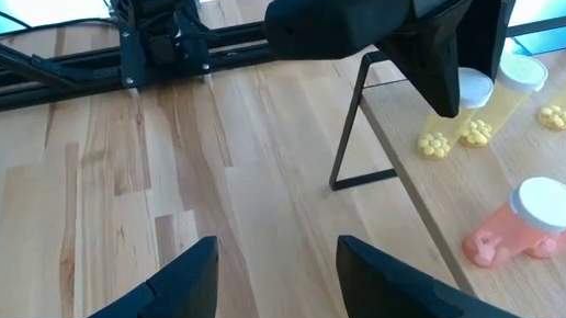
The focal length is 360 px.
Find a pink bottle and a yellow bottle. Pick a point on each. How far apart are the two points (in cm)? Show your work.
Pink bottle: pixel (541, 211), depth ≈ 16.1 cm
Yellow bottle: pixel (443, 128), depth ≈ 23.4 cm
Difference in the image plane ≈ 5.0 cm
Depth difference = 23.4 − 16.1 = 7.3 cm
Distance = √(difference in the image plane² + depth difference²) = √(5.0² + 7.3²) = 8.8 cm
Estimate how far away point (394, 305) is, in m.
0.07
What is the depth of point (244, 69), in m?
0.52
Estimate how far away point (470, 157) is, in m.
0.25
